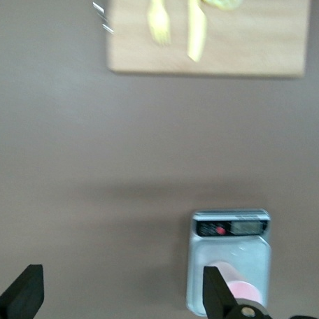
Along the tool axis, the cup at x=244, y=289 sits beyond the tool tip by 25 cm.
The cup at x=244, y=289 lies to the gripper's right.
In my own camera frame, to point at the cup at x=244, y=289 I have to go down.
